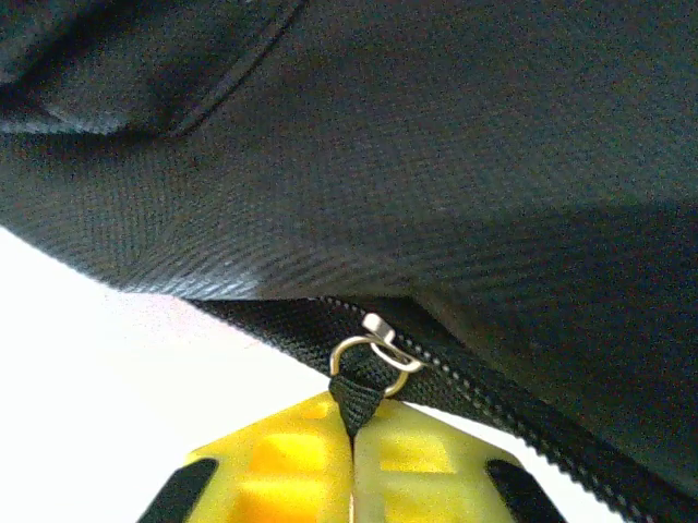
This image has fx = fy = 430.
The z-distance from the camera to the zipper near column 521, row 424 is 6.2cm.
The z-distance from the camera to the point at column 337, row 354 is 8.6cm.
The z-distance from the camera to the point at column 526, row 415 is 6.3cm.
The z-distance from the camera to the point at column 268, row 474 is 6.1cm.
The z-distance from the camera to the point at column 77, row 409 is 26.0cm.
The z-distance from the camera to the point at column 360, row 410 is 7.9cm.
